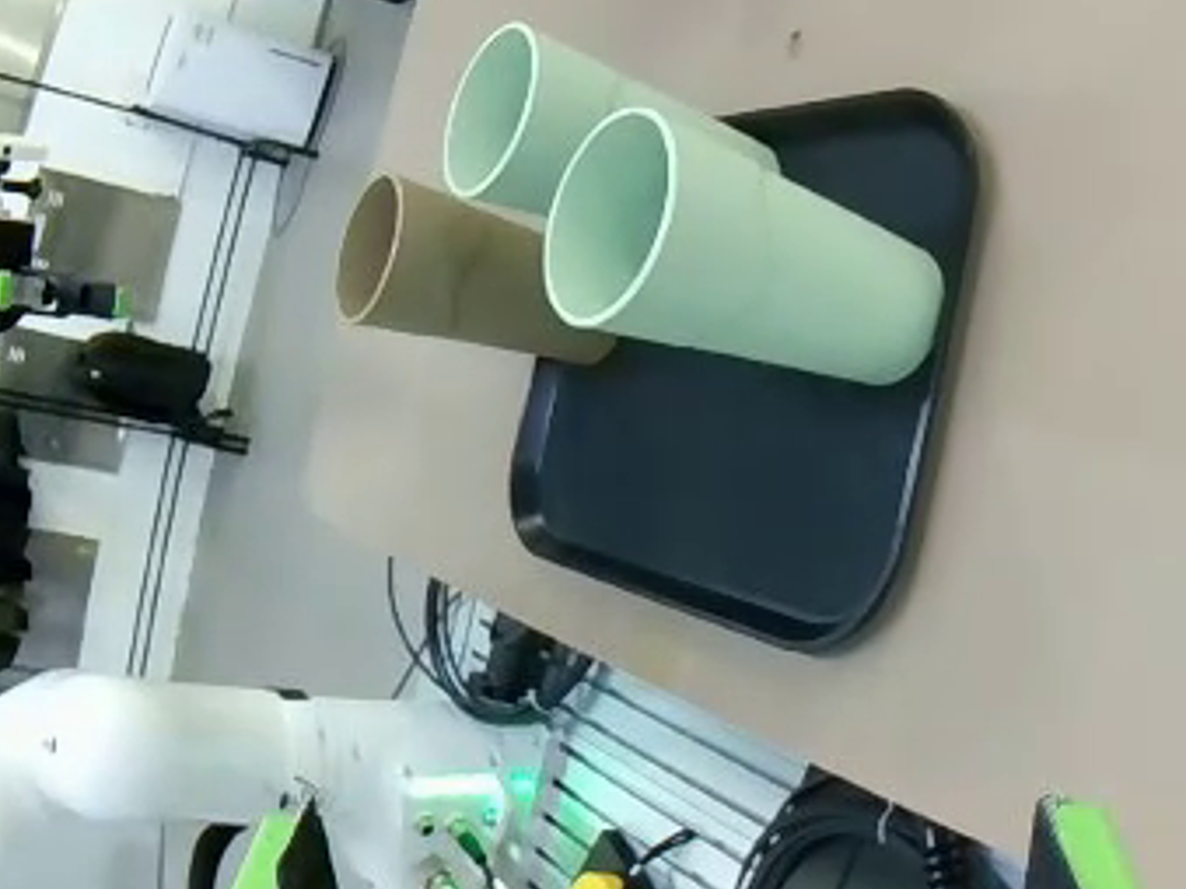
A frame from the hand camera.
The length of the mint cup at column 680, row 243 is about 0.170 m.
The estimated width of the mint cup at column 680, row 243 is 0.072 m.
The mint cup at column 680, row 243 is at a depth of 0.443 m.
